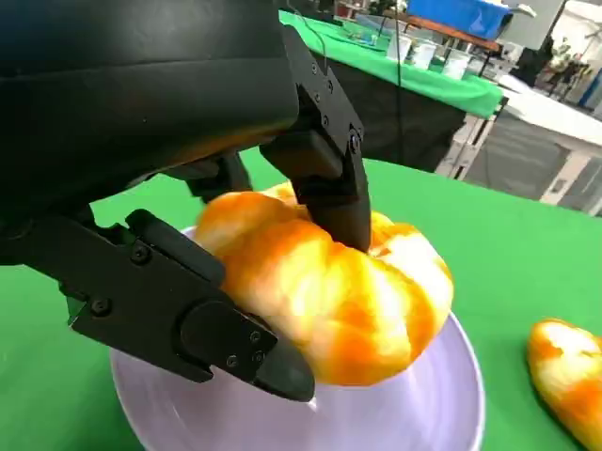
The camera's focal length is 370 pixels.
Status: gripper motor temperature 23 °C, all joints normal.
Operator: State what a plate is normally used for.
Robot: Holding or serving food
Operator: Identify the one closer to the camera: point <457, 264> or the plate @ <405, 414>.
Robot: plate @ <405, 414>
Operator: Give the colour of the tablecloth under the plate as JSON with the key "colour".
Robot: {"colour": "green"}
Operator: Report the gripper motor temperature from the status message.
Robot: The gripper motor temperature is 23 °C.
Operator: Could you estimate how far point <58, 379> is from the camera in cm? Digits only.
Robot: 16.5
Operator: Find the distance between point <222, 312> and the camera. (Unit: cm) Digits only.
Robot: 9.0
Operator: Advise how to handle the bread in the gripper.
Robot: Grip gently to avoid squashing it
